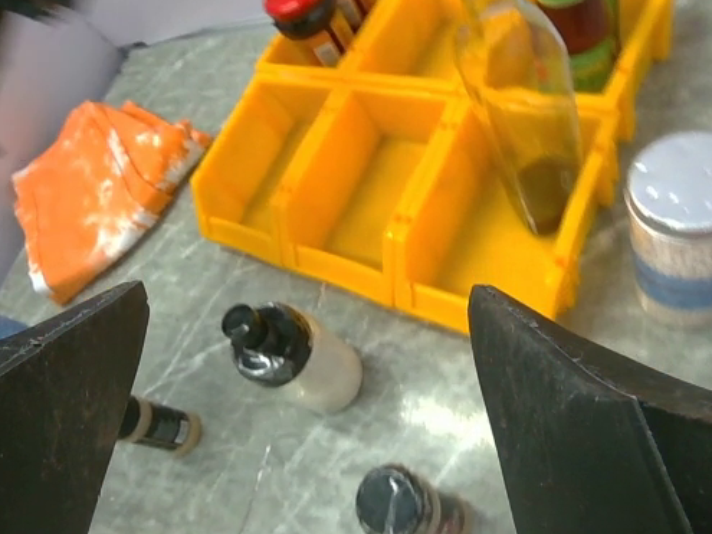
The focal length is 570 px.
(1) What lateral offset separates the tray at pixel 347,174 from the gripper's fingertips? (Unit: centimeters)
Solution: right: 2.5
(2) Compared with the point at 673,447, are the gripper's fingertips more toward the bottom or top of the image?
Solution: top
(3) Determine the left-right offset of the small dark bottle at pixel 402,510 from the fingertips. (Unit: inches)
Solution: right: 1.9
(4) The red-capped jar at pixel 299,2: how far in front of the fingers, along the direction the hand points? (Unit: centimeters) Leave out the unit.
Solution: 41.2
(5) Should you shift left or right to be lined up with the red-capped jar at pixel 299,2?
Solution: left
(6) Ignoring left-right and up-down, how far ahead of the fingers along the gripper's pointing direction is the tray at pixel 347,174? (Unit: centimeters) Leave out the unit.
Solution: 30.9
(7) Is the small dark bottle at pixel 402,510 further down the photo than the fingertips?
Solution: yes
